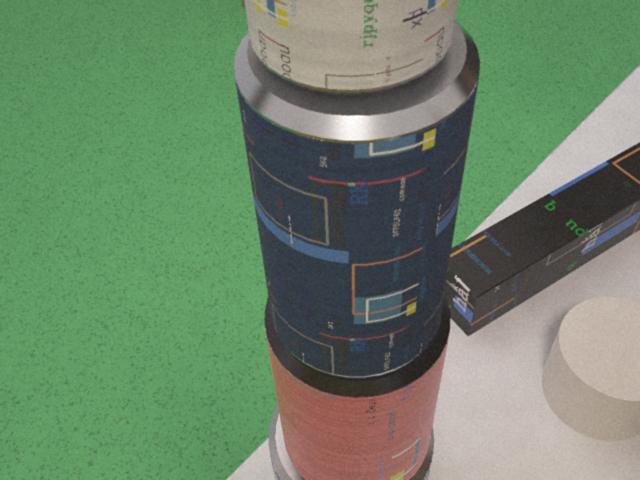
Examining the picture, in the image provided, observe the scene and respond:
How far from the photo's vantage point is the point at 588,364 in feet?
1.240

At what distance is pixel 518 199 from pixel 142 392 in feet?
2.940

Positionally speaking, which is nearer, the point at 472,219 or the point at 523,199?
the point at 523,199

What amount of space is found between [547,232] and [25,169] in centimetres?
141.5

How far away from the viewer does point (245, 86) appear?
188mm

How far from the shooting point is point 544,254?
432 millimetres

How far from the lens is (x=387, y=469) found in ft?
1.055

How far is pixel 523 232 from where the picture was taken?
444 mm

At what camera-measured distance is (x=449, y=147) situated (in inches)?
7.48

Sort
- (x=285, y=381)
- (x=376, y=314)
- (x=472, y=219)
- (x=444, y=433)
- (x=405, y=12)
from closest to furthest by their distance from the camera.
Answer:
(x=405, y=12)
(x=376, y=314)
(x=285, y=381)
(x=444, y=433)
(x=472, y=219)

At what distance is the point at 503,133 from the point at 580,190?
120.7 centimetres

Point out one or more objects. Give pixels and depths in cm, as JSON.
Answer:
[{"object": "can", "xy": [357, 207], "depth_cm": 19.3}]

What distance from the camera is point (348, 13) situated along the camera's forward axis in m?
0.157

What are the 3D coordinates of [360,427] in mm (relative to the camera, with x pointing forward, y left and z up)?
(285, -16, -73)

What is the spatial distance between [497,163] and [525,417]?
1217mm

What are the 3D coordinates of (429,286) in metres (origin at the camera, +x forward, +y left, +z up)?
(0.236, -0.035, -0.015)

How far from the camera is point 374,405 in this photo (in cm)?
27.2

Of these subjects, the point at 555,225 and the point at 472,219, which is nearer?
the point at 555,225
